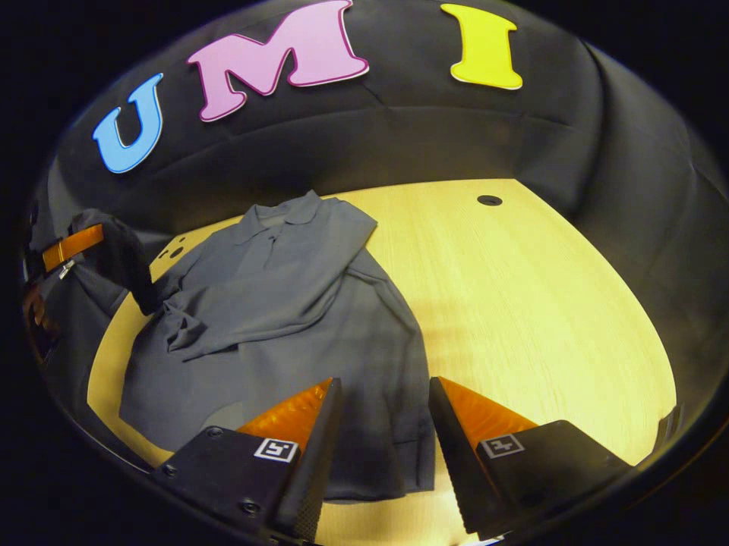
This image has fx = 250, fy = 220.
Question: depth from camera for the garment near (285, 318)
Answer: Approx. 0.273 m

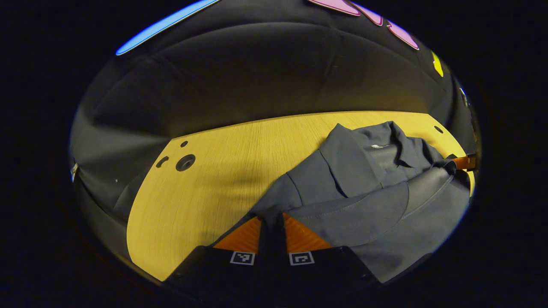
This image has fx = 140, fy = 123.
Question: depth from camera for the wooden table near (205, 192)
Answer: Approx. 0.190 m

